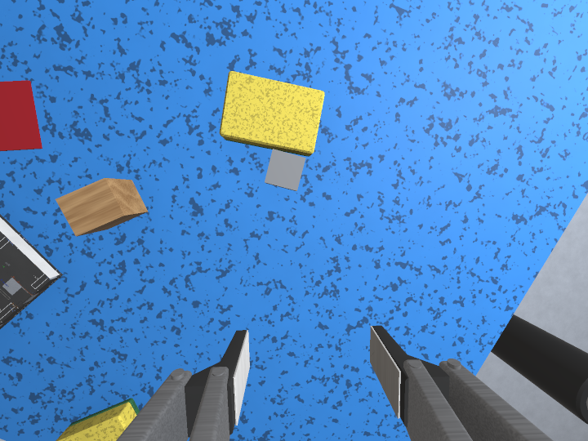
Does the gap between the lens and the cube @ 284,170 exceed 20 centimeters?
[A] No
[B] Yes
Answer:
B
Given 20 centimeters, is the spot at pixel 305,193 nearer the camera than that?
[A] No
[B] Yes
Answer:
A
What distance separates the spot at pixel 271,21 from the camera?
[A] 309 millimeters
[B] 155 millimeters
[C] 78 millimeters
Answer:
A
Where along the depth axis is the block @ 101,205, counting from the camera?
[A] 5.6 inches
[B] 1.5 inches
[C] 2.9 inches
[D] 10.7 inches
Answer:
D
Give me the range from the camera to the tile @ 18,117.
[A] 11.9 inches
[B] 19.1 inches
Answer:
A
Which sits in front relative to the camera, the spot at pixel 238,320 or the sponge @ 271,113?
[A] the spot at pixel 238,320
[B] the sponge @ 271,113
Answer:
B
